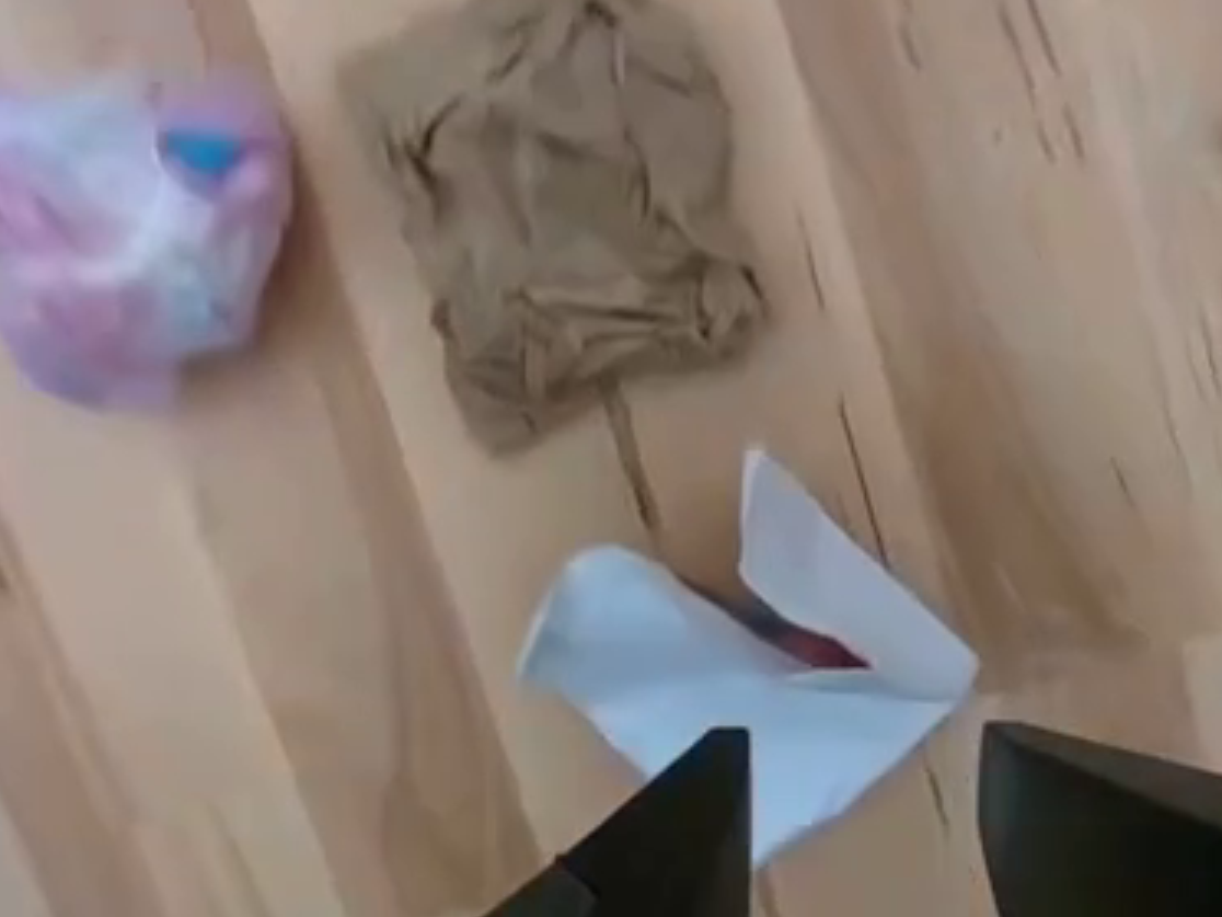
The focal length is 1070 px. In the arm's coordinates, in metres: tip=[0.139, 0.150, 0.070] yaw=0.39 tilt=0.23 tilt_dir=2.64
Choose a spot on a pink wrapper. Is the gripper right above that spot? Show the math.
Pink wrapper: at (110, 182)
Where the gripper would land: (892, 608)
Offset right in the picture ≈ -0.125 m
Offset up in the picture ≈ 0.071 m
Picture right, in the arm's axes = (cos(yaw), sin(yaw)) = (cos(0.39), sin(0.39)) = (0.925, 0.380)
Picture up, in the arm's axes = (-sin(yaw), cos(yaw)) = (-0.380, 0.925)
Move = offset right × picture right + offset up × picture up = -0.125 × (0.925, 0.380) + 0.071 × (-0.380, 0.925) = (-0.143, 0.018) m
New position = tip + move = (0.139, 0.150) + (-0.143, 0.018) = (-0.004, 0.168) m
Length of the move = √((-0.143)² + 0.018²) = 0.144 m
Lined up (within 0.02 m)? 0.144 ≥ 0.02, so no
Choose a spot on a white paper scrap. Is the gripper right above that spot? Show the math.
White paper scrap: at (744, 655)
Where the gripper would land: (892, 608)
Offset right in the picture ≈ -0.026 m
Offset up in the picture ≈ -0.009 m
Picture right, in the arm's axes = (cos(yaw), sin(yaw)) = (cos(0.39), sin(0.39)) = (0.925, 0.380)
Picture up, in the arm's axes = (-sin(yaw), cos(yaw)) = (-0.380, 0.925)
Move = offset right × picture right + offset up × picture up = -0.026 × (0.925, 0.380) + (-0.009) × (-0.380, 0.925) = (-0.021, -0.018) m
New position = tip + move = (0.139, 0.150) + (-0.021, -0.018) = (0.118, 0.132) m
Length of the move = √((-0.021)² + (-0.018)²) = 0.028 m
Lined up (within 0.02 m)? 0.028 ≥ 0.02, so no
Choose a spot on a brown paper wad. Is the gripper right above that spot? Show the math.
Brown paper wad: at (556, 185)
Where the gripper would land: (892, 608)
Offset right in the picture ≈ -0.057 m
Offset up in the picture ≈ 0.071 m
Picture right, in the arm's axes = (cos(yaw), sin(yaw)) = (cos(0.39), sin(0.39)) = (0.925, 0.380)
Picture up, in the arm's axes = (-sin(yaw), cos(yaw)) = (-0.380, 0.925)
Move = offset right × picture right + offset up × picture up = -0.057 × (0.925, 0.380) + 0.071 × (-0.380, 0.925) = (-0.080, 0.044) m
New position = tip + move = (0.139, 0.150) + (-0.080, 0.044) = (0.059, 0.194) m
Length of the move = √((-0.080)² + 0.044²) = 0.091 m
Lined up (within 0.02 m)? 0.091 ≥ 0.02, so no
